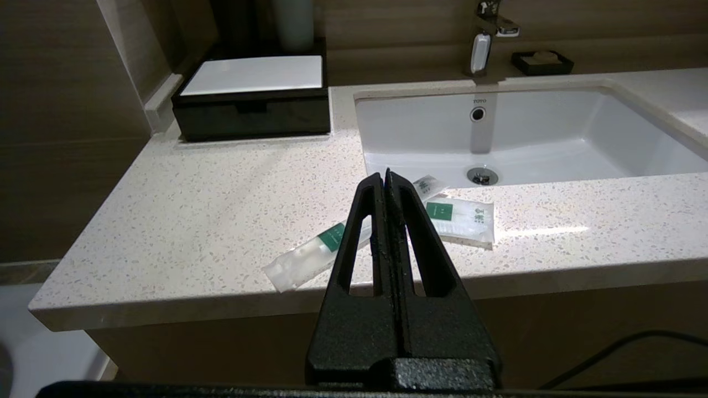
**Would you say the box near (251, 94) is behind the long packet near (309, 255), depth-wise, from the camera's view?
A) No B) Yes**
B)

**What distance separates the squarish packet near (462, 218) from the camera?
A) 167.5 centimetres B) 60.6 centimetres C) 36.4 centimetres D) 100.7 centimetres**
C)

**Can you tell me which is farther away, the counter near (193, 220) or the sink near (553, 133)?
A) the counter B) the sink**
B)

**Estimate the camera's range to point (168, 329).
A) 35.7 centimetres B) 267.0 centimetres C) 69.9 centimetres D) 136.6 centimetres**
A)

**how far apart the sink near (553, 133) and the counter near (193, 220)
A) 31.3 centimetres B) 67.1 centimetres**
B)

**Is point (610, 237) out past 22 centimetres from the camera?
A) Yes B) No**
A)

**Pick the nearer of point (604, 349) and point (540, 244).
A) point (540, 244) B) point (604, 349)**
A)

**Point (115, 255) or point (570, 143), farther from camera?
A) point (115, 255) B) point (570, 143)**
B)

